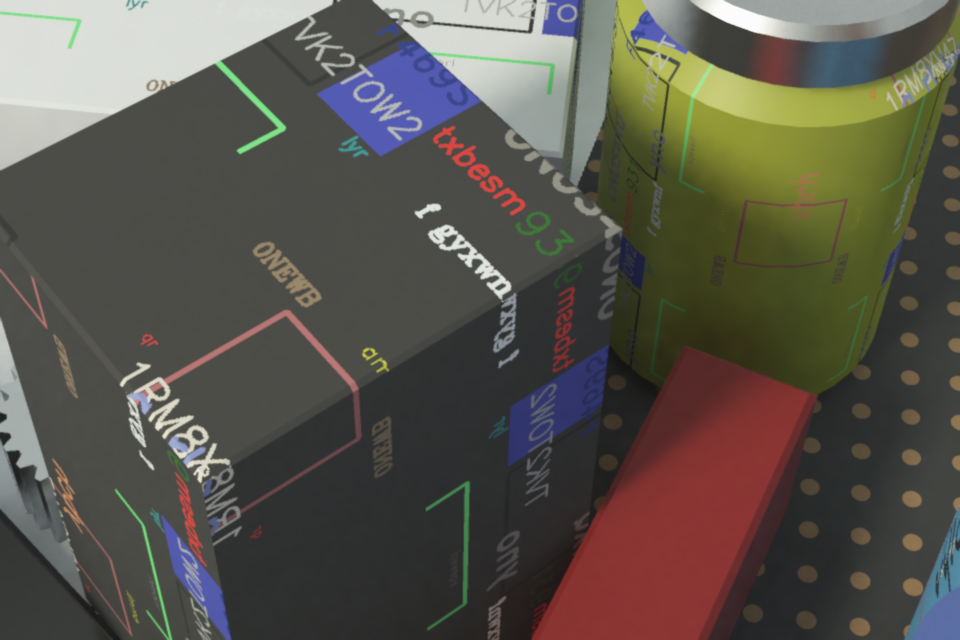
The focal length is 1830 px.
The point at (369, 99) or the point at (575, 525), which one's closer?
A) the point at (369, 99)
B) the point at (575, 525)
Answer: A
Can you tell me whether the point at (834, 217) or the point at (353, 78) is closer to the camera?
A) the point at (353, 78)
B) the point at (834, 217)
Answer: A
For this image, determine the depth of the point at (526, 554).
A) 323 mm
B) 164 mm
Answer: A
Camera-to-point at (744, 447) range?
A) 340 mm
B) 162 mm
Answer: A
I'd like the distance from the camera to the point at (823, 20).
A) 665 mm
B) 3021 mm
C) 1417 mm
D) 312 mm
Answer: D
